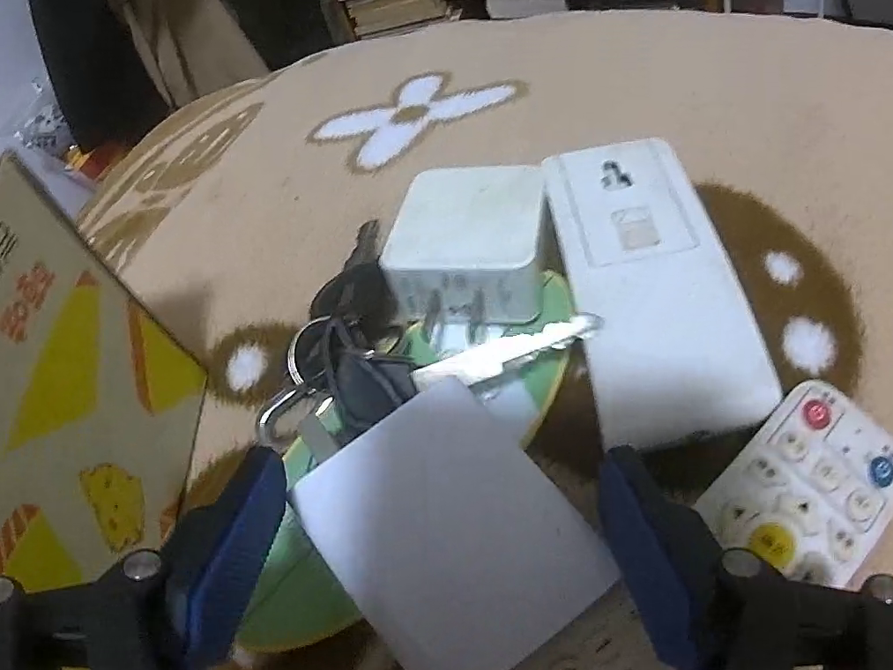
To bring the white cube adapter toward the white power strip, should the gripper drag it rightward in the image?
Answer: yes
If the white power strip is pushed straight away from the white cube adapter, which way does the white power strip slide in the image, left or right?
Answer: right
If I add a logo on one half, which half keeps it off the part of the green dish at (283, 603), left or right?
Answer: right
